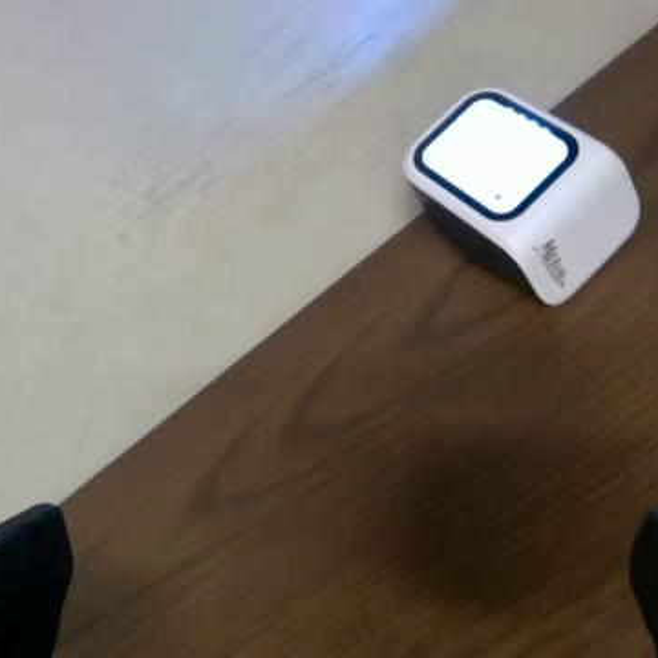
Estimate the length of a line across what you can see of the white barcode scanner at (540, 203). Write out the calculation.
True span ~ 13.6 cm
Opposite edges: (446, 115), (603, 262)
Apparent span = sqrt((603 - 446)**2 + (262 - 115)**2) = 215 px
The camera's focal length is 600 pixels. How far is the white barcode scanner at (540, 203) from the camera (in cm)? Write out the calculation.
Depth = focal length * true span / apparent span = 600 * 13.6 / 215 = 38.0 cm
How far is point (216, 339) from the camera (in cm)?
47.2
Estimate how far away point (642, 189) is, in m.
0.39
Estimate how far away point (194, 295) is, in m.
0.44
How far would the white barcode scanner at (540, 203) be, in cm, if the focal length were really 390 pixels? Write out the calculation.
Depth = focal length * true span / apparent span = 390 * 13.6 / 215 = 24.7 cm
